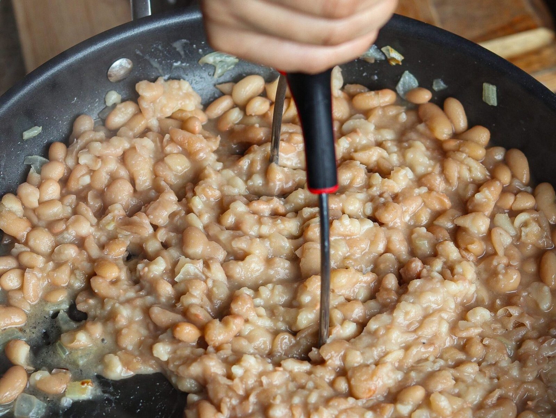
**Question:** how far behind the surface at x=384, y=337, depth-wise, is the surface at x=489, y=18 (centimetres)?
**Answer:** 14.6

**Question:** Which lies at a shorter distance from the camera: the light brown bean near x=374, y=99 or the surface at x=149, y=337?
**Answer:** surface at x=149, y=337

**Question:** Which has the larger distance to the camera, the surface at x=544, y=317 or the chopped onion piece near x=219, y=62?
**Answer:** chopped onion piece near x=219, y=62

